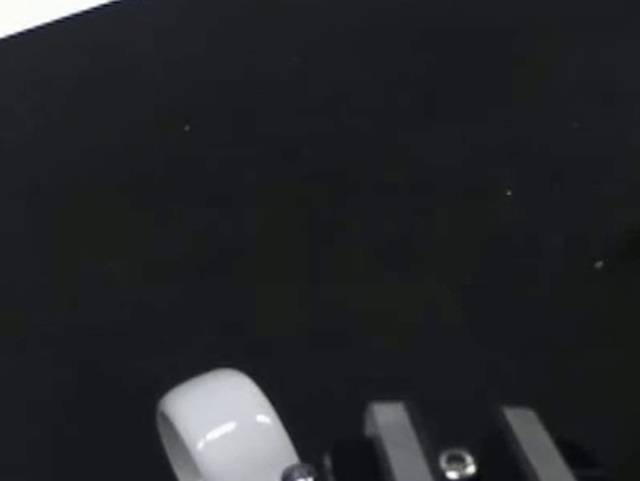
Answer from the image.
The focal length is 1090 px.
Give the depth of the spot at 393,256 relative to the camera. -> 30.1 cm
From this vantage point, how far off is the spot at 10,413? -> 27.3 cm
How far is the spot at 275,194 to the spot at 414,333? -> 5.4 cm
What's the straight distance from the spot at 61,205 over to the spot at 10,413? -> 5.9 cm
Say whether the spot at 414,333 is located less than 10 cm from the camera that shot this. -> No
